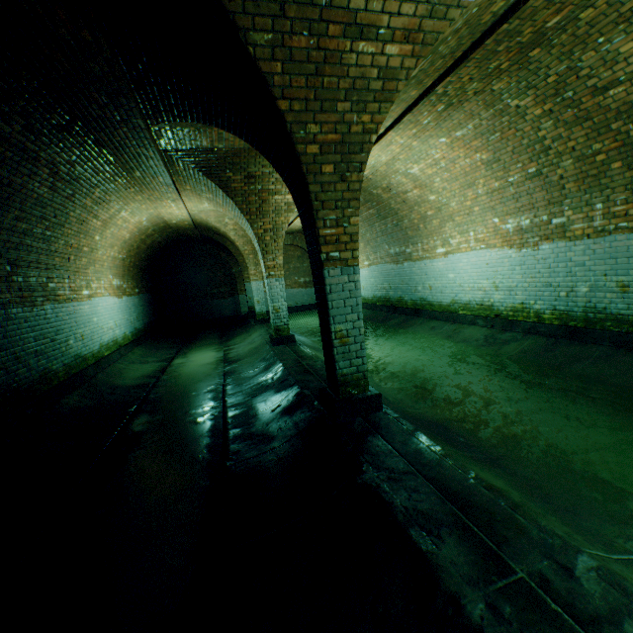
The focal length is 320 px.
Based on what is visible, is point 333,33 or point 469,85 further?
point 469,85

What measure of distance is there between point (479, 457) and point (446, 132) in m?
6.06

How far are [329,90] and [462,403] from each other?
14.9ft

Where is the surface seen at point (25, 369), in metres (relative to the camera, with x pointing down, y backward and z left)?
(0.91, -5.43, 5.00)

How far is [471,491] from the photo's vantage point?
7.84 ft

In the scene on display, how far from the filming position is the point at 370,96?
10.4 ft

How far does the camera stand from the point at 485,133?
596 cm

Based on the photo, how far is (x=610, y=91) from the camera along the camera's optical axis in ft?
14.2

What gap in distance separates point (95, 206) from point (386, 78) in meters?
7.16

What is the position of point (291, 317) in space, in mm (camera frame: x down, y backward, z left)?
(86, -18281, 1457)

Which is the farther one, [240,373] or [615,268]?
[240,373]

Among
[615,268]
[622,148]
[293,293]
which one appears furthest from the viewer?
[293,293]

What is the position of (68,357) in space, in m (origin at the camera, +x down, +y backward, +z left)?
(0.90, -6.91, 5.41)

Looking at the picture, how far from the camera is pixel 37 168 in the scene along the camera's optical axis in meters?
5.02

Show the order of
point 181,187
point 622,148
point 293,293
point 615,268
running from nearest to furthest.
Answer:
1. point 622,148
2. point 615,268
3. point 181,187
4. point 293,293

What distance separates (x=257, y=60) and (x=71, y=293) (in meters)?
7.22

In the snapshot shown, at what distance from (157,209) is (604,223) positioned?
10.5 m

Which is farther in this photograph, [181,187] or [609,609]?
[181,187]

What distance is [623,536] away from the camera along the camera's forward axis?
2193mm

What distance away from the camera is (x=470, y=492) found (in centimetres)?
238

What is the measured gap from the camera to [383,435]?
3.33 meters

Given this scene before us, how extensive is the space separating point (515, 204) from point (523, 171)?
68 cm

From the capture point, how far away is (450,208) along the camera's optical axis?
323 inches
